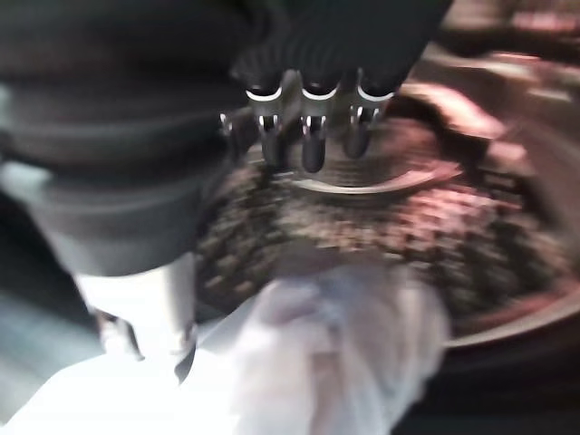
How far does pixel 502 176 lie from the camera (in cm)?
19.2

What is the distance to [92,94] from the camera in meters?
0.044

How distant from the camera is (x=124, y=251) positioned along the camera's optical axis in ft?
0.219

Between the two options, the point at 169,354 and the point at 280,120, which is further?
the point at 280,120

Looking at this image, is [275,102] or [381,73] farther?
[275,102]

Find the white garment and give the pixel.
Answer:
(326, 362)

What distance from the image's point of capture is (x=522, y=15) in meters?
0.185

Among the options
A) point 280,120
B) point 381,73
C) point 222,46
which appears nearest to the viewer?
point 222,46

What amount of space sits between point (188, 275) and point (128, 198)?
3.2 centimetres

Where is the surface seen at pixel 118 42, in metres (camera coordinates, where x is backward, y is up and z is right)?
(-0.041, 0.027, -0.022)

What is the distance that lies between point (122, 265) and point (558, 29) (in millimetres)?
276

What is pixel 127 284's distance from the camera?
7.5 centimetres

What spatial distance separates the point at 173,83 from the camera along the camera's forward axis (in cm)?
4.8

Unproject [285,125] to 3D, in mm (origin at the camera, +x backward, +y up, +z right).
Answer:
(-254, 94, 8)

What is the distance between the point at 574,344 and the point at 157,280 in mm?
218

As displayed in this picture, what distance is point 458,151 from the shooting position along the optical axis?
0.205 m

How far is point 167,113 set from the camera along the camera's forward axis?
0.051 meters
